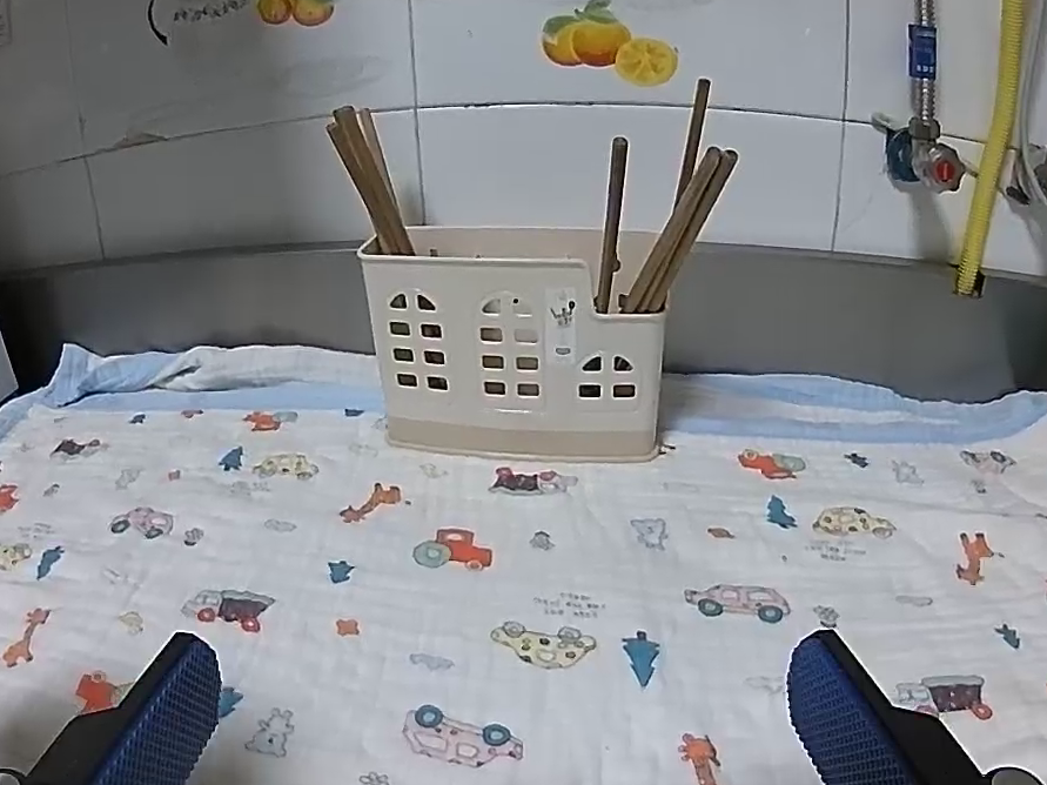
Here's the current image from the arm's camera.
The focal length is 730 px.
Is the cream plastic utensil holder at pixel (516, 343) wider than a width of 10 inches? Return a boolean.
false

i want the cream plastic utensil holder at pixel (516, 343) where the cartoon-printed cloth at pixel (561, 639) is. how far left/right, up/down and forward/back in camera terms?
right: 0.8 inches; down: 6.3 inches; back: 3.9 inches

